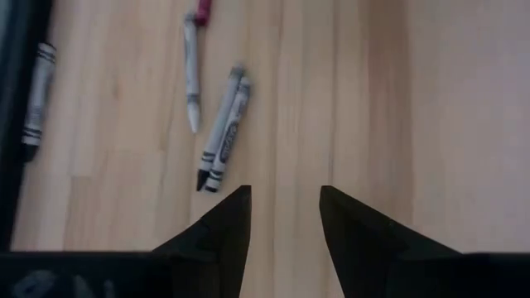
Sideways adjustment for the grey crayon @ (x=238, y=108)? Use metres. Left 0.029 metres
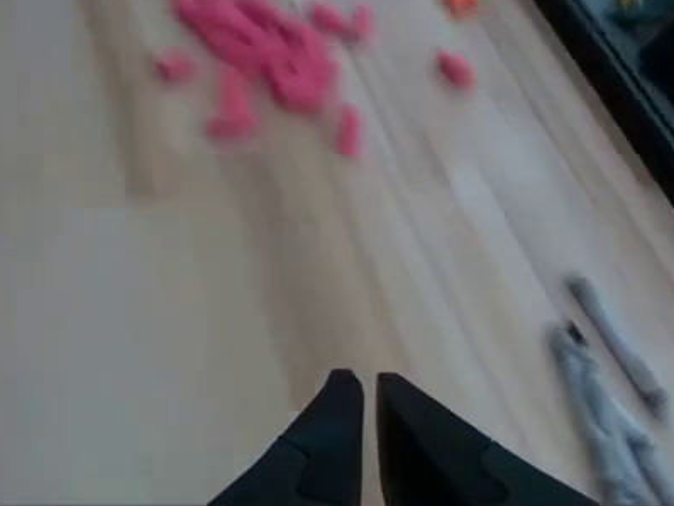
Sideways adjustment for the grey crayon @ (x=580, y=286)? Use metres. Right 0.117 metres
